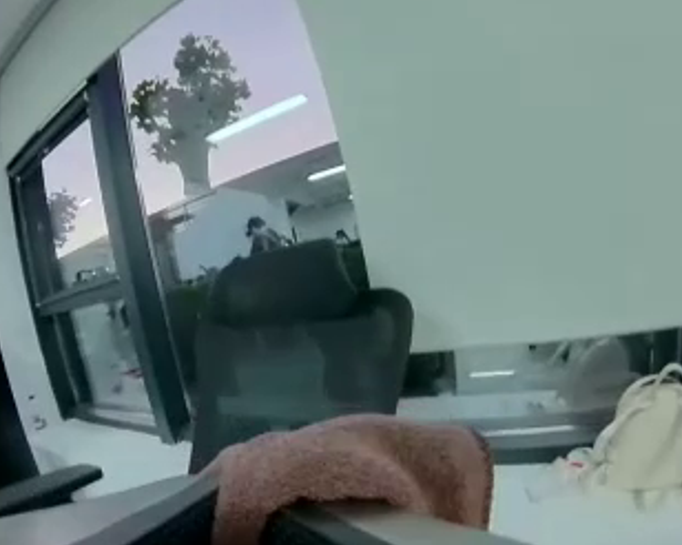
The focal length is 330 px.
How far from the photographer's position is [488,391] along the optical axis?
1.081 meters

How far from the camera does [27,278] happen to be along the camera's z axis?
1.325 meters

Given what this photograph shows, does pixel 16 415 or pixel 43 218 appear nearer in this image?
pixel 16 415

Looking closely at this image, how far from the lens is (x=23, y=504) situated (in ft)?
0.945

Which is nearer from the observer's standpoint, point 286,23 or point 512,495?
point 512,495

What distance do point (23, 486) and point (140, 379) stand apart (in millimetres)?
1071

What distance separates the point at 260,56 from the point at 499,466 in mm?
1248

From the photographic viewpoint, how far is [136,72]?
0.984m

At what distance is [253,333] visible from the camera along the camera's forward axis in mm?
749

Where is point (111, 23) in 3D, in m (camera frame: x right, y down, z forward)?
(-0.790, -0.989, 0.925)

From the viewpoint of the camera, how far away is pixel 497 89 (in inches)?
25.74

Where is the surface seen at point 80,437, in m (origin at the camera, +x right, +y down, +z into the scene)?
(-1.219, 0.795, 1.160)

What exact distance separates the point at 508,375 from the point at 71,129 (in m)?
2.006

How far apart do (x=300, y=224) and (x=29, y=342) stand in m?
1.676

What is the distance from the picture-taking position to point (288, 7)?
77.9cm

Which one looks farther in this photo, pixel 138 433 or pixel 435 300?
pixel 138 433

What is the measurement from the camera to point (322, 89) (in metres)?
0.789
